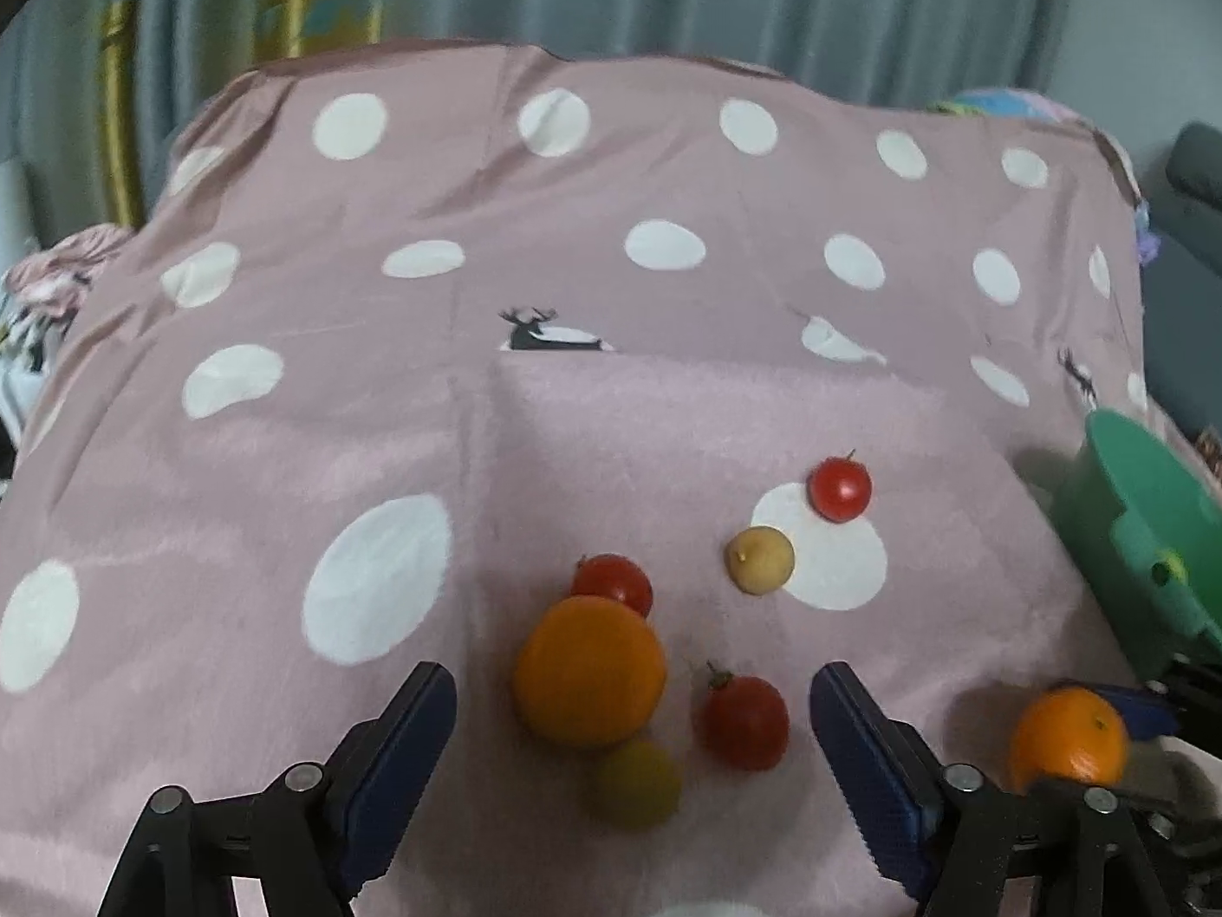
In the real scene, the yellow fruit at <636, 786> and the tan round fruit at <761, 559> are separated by 9.9 cm, point to point.
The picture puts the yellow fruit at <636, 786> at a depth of 13.7 cm.
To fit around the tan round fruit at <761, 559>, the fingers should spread 2.7 cm.
